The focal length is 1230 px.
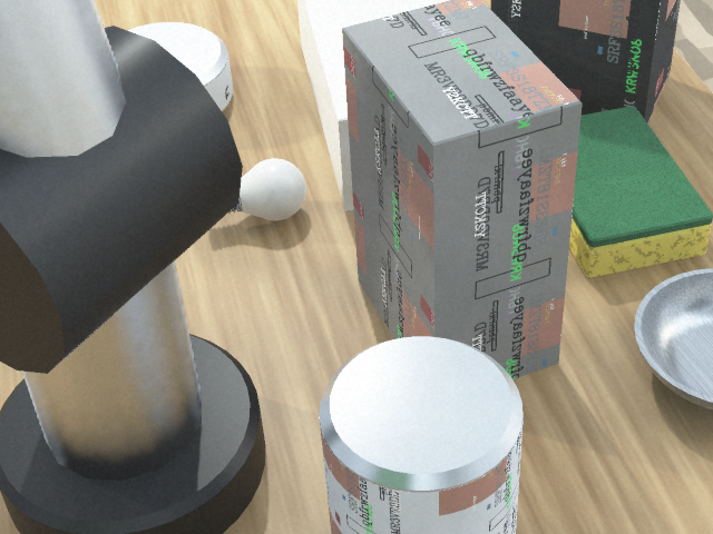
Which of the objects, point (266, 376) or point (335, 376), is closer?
point (335, 376)

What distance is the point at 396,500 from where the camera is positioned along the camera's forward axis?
42.7cm

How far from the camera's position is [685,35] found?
2.27 metres

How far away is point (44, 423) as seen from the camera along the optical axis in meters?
0.52

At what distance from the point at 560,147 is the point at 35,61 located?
221 mm

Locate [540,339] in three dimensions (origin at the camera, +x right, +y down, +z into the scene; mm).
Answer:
(88, 35, 588)

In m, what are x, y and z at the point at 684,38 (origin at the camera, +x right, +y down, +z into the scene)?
(0.601, -0.419, 2.258)

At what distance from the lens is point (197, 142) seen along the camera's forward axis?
1.477ft

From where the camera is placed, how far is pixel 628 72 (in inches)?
28.25

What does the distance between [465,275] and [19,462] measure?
20.9 centimetres

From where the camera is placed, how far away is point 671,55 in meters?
0.77

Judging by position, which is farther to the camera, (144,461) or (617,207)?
(617,207)

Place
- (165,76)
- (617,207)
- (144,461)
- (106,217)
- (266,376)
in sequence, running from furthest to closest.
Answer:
1. (617,207)
2. (266,376)
3. (144,461)
4. (165,76)
5. (106,217)

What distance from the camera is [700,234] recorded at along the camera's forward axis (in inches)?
25.41

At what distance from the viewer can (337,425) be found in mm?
440

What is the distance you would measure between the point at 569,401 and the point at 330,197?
0.20m

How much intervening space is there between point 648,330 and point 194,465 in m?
0.23

